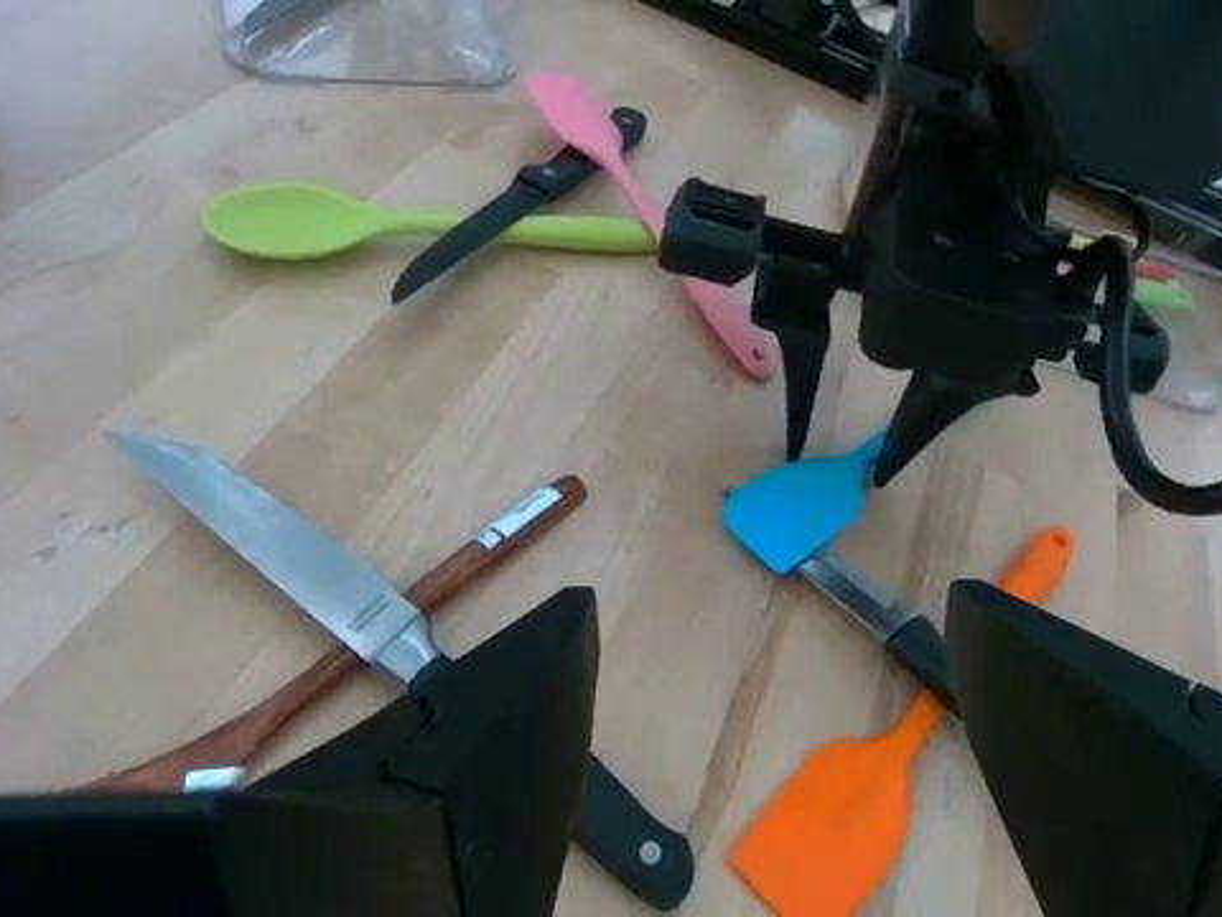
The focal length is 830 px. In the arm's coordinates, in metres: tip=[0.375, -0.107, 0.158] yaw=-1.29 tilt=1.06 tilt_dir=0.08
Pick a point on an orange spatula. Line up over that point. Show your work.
Orange spatula: at (815, 852)
Where the gripper would land: (545, 877)
Error right in the picture ~ 0.080 m
Error up in the picture ~ 0.010 m
Picture right, in the arm's axes = (cos(yaw), sin(yaw)) = (cos(-1.29), sin(-1.29)) = (0.277, -0.961)
Picture up, in the arm's axes = (-sin(yaw), cos(yaw)) = (0.961, 0.277)
Move = error right * picture right + error up * picture up = 0.080 * (0.277, -0.961) + 0.010 * (0.961, 0.277) = (0.032, -0.074) m
New position = tip + move = (0.375, -0.107) + (0.032, -0.074) = (0.407, -0.181) m
Distance to move = sqrt(0.032**2 + (-0.074)**2) = 0.081 m
Lined up before the move (within 0.02 m)? 0.081 >= 0.02, so no
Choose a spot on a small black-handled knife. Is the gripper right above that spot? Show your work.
Small black-handled knife: at (556, 177)
Where the gripper would land: (545, 877)
Error right in the picture ~ -0.030 m
Error up in the picture ~ 0.300 m
Picture right, in the arm's axes = (cos(yaw), sin(yaw)) = (cos(-1.29), sin(-1.29)) = (0.277, -0.961)
Picture up, in the arm's axes = (-sin(yaw), cos(yaw)) = (0.961, 0.277)
Move = error right * picture right + error up * picture up = -0.030 * (0.277, -0.961) + 0.300 * (0.961, 0.277) = (0.280, 0.112) m
New position = tip + move = (0.375, -0.107) + (0.280, 0.112) = (0.655, 0.005) m
Distance to move = sqrt(0.280**2 + 0.112**2) = 0.302 m
Lined up (within 0.02 m)? 0.302 >= 0.02, so no
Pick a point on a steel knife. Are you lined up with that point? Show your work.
Steel knife: at (329, 582)
Where the gripper would land: (545, 877)
Error right in the picture ~ -0.075 m
Error up in the picture ~ 0.074 m
Picture right, in the arm's axes = (cos(yaw), sin(yaw)) = (cos(-1.29), sin(-1.29)) = (0.277, -0.961)
Picture up, in the arm's axes = (-sin(yaw), cos(yaw)) = (0.961, 0.277)
Move = error right * picture right + error up * picture up = -0.075 * (0.277, -0.961) + 0.074 * (0.961, 0.277) = (0.050, 0.093) m
New position = tip + move = (0.375, -0.107) + (0.050, 0.093) = (0.425, -0.014) m
Distance to move = sqrt(0.050**2 + 0.093**2) = 0.106 m
Lined up (within 0.02 m)? 0.106 >= 0.02, so no
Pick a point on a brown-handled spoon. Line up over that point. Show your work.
Brown-handled spoon: at (227, 747)
Where the gripper would land: (545, 877)
Error right in the picture ~ -0.090 m
Error up in the picture ~ 0.027 m
Picture right, in the arm's axes = (cos(yaw), sin(yaw)) = (cos(-1.29), sin(-1.29)) = (0.277, -0.961)
Picture up, in the arm's axes = (-sin(yaw), cos(yaw)) = (0.961, 0.277)
Move = error right * picture right + error up * picture up = -0.090 * (0.277, -0.961) + 0.027 * (0.961, 0.277) = (0.001, 0.094) m
New position = tip + move = (0.375, -0.107) + (0.001, 0.094) = (0.376, -0.013) m
Distance to move = sqrt(0.001**2 + 0.094**2) = 0.094 m
Lined up before the move (within 0.02 m)? 0.094 >= 0.02, so no
